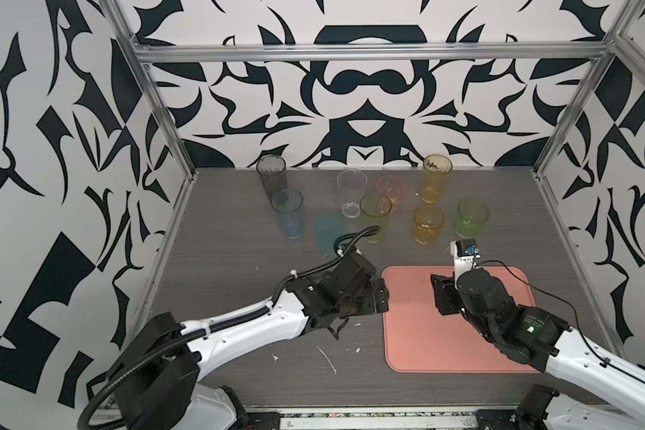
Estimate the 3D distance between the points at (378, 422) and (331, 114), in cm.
82.0
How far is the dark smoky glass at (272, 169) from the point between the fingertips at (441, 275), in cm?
59.5
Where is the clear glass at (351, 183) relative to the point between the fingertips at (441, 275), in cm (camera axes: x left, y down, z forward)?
19.4, -21.4, 22.7
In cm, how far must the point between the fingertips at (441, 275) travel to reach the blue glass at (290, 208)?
41.0
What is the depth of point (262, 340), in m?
0.53
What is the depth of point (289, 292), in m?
0.58
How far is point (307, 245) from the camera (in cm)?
105.1
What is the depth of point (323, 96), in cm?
107.8
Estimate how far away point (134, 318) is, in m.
0.96
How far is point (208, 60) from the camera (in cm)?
99.3
